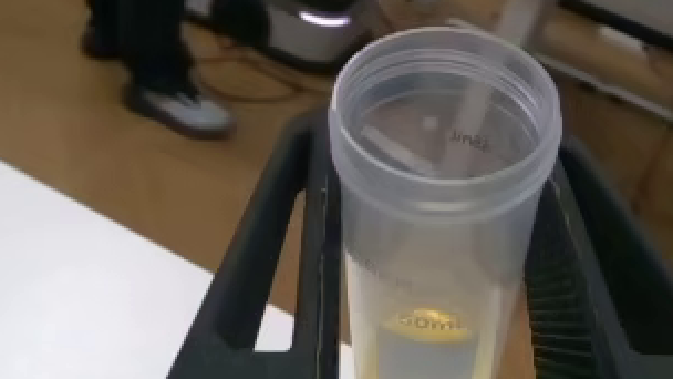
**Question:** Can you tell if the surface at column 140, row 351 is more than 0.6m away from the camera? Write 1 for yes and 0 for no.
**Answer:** 0

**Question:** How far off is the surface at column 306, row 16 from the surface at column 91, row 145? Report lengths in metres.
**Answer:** 0.69m

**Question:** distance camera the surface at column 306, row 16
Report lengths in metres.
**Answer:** 1.97m

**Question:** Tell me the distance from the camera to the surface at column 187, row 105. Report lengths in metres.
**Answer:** 1.70m

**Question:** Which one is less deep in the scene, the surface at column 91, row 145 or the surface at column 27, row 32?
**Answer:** the surface at column 91, row 145

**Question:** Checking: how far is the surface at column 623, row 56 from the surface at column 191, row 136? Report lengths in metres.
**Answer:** 1.83m

